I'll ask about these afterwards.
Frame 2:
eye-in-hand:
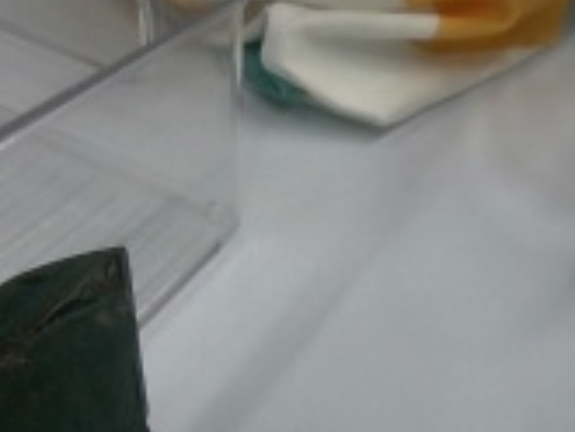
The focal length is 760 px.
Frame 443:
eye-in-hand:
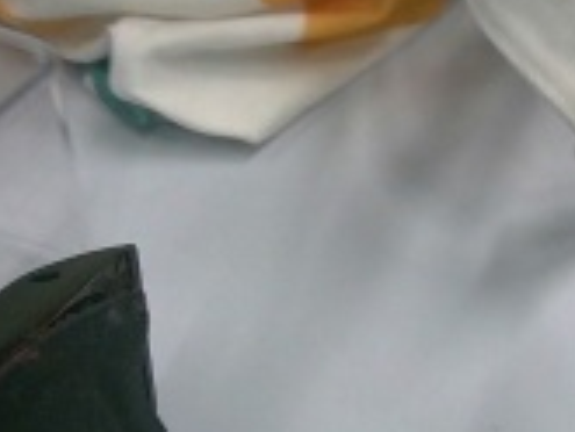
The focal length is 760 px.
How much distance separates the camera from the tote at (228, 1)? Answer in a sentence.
It's 0.261 meters away.
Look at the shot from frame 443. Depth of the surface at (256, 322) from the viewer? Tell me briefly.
Roughly 0.224 meters from the viewpoint.
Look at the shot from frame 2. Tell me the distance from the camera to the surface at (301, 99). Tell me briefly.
0.287 meters.
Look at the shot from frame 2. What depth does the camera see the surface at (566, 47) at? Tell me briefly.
Somewhere near 0.346 meters.
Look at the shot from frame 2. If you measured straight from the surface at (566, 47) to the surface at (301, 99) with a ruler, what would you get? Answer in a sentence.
The distance is about 0.144 meters.
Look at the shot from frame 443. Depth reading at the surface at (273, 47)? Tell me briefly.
0.274 meters.
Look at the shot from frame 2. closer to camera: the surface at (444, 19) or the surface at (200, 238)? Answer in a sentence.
That would be the surface at (200, 238).
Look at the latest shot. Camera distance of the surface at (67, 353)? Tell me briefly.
Roughly 0.079 meters from the viewpoint.
